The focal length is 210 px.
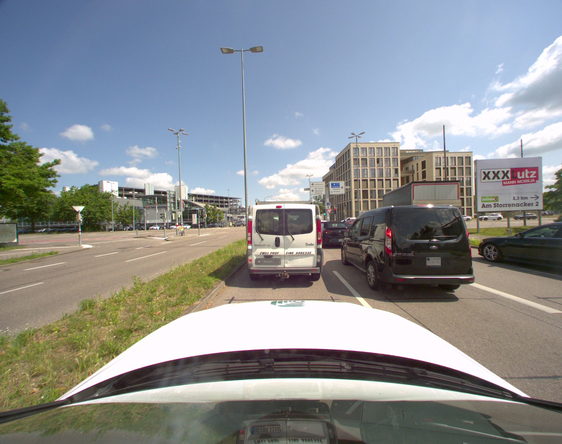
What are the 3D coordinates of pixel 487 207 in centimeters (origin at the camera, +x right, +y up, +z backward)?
(1653, 110, -1714)

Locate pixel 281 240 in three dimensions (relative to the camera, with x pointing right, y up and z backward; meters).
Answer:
(-0.08, -0.46, -4.96)

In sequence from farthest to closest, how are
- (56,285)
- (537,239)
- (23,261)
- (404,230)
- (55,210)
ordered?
(55,210), (23,261), (537,239), (56,285), (404,230)

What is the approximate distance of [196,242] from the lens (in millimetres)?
17438

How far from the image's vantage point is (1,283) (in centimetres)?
633

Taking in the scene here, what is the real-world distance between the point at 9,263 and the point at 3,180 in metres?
12.9

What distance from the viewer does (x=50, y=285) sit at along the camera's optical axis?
568cm

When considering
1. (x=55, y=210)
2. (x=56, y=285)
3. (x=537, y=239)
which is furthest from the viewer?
(x=55, y=210)

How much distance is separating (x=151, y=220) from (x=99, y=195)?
18.0 metres

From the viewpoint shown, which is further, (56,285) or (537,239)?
(537,239)

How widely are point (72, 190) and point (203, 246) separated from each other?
68.2 metres

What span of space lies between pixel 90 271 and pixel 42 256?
804 cm

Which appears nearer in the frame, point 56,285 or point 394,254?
point 394,254

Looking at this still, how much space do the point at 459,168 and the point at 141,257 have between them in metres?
93.0

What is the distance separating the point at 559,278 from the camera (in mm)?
5237

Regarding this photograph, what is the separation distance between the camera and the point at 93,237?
35.0m

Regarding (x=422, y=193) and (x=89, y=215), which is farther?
(x=89, y=215)

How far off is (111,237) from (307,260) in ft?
138

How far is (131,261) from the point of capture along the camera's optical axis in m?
9.29

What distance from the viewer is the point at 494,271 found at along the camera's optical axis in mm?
5999

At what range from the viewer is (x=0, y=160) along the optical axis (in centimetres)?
1727

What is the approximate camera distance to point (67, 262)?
32.3 ft

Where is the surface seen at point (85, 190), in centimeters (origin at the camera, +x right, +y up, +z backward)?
(-5170, 769, -5437)
